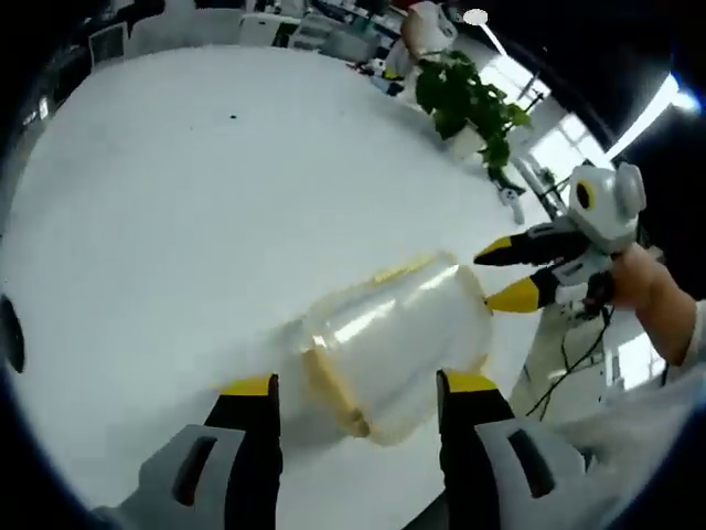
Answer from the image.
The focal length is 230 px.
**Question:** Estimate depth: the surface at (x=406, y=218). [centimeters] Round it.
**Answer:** Roughly 34 cm.

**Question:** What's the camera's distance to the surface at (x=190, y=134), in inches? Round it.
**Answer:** 9 in.

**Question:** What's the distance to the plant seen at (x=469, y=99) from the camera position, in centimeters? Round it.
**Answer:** It's about 42 cm away.

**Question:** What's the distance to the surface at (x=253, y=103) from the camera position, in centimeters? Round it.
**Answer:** I'd say 31 cm.

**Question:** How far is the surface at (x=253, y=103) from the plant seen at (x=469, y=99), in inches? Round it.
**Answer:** About 19 in.

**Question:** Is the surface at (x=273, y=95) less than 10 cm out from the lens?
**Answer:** No

